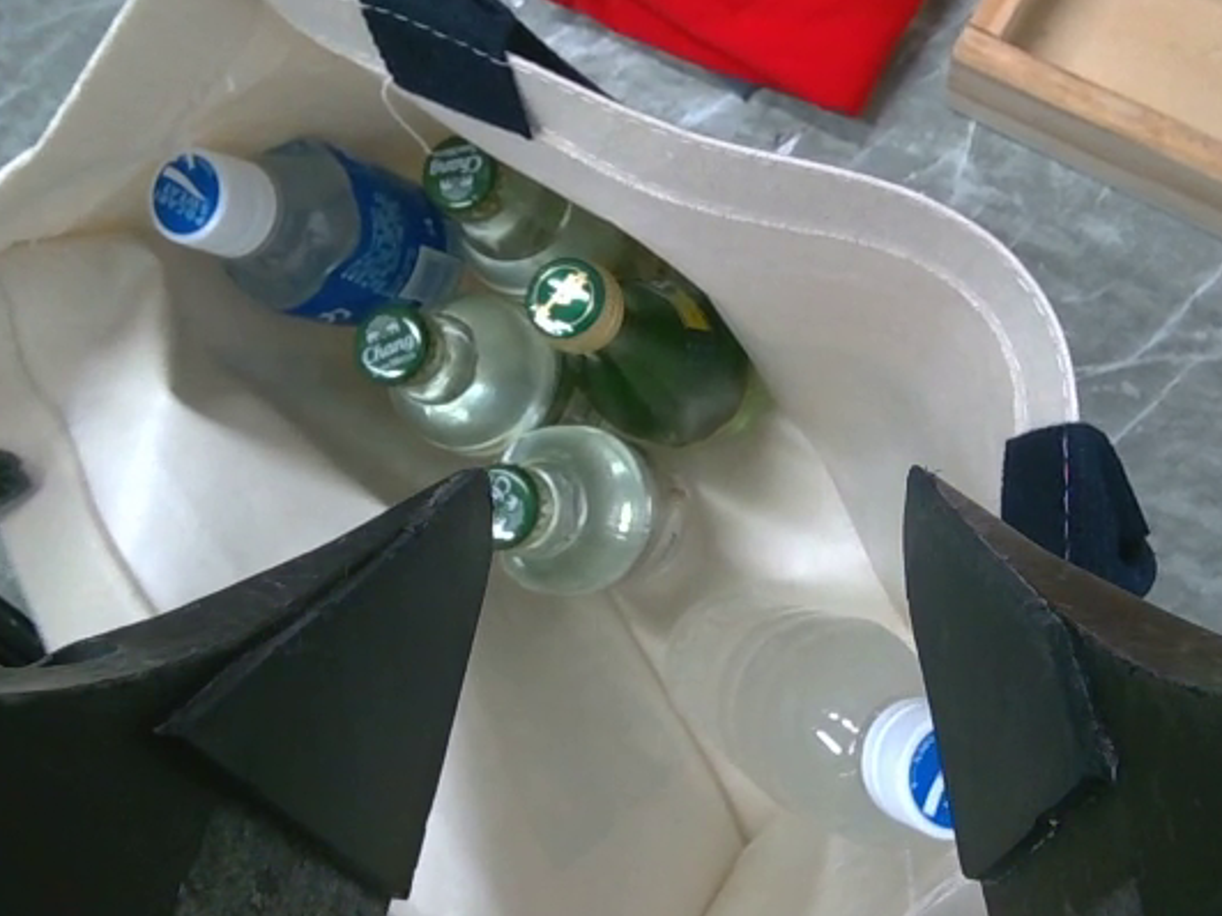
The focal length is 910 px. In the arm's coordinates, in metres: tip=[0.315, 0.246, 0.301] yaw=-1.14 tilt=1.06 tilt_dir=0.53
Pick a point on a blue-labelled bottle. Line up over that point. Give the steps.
Blue-labelled bottle: at (330, 238)
Going straight down, the gripper lands at: (826, 524)
Error right in the image: about -0.150 m
Error up in the image: about 0.092 m
Image right, in the arm's axes = (cos(yaw), sin(yaw)) = (cos(-1.14), sin(-1.14)) = (0.418, -0.909)
Image up, in the arm's axes = (-sin(yaw), cos(yaw)) = (0.909, 0.418)
Move = error right * image right + error up * image up = -0.150 * (0.418, -0.909) + 0.092 * (0.909, 0.418) = (0.021, 0.175) m
Target = tip + move = (0.315, 0.246) + (0.021, 0.175) = (0.336, 0.421) m
Length of the move = sqrt(0.021^2 + 0.175^2) = 0.176 m
Lined up before the move (within 0.02 m)? 0.176 >= 0.02, so no
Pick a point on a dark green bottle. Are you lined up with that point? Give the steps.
Dark green bottle: at (663, 369)
Going straight down, the gripper lands at: (826, 524)
Error right in the image: about -0.050 m
Error up in the image: about 0.055 m
Image right, in the arm's axes = (cos(yaw), sin(yaw)) = (cos(-1.14), sin(-1.14)) = (0.418, -0.909)
Image up, in the arm's axes = (-sin(yaw), cos(yaw)) = (0.909, 0.418)
Move = error right * image right + error up * image up = -0.050 * (0.418, -0.909) + 0.055 * (0.909, 0.418) = (0.029, 0.068) m
Target = tip + move = (0.315, 0.246) + (0.029, 0.068) = (0.344, 0.314) m
Length of the move = sqrt(0.029^2 + 0.068^2) = 0.074 m
Lined up (within 0.02 m)? 0.074 >= 0.02, so no
